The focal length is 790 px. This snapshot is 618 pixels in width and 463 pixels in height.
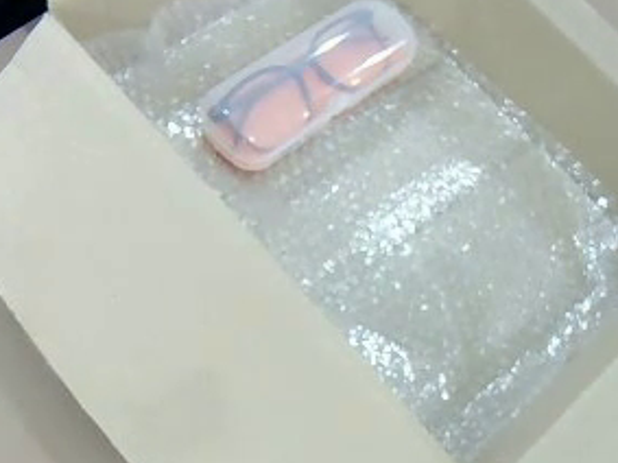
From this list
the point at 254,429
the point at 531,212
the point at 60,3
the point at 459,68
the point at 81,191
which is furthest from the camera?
the point at 459,68

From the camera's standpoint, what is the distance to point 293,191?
504 mm

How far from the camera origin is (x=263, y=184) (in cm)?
50.2

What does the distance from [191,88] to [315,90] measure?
82mm

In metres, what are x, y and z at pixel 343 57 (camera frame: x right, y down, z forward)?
(0.023, -0.119, 0.534)

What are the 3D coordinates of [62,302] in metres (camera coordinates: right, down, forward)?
(-0.132, 0.036, 0.409)

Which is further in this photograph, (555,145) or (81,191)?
(555,145)

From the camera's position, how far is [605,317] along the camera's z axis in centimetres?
48.2

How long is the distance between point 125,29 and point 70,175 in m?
0.132

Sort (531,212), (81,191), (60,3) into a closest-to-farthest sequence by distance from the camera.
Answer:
(81,191) < (60,3) < (531,212)

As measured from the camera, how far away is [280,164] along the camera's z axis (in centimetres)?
51.0

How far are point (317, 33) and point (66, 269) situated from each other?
243 mm

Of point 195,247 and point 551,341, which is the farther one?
point 551,341

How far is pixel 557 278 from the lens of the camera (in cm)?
50.8

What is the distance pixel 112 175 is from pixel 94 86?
0.052 m

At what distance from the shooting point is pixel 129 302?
398mm

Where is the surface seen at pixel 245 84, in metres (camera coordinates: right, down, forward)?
(-0.041, -0.097, 0.511)

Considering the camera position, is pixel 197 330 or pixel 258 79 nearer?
pixel 197 330

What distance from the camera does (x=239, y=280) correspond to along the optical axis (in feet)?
1.261

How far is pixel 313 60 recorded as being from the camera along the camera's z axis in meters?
0.528

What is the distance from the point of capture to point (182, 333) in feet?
1.275

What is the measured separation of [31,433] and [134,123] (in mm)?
183

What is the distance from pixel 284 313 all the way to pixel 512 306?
0.184 meters
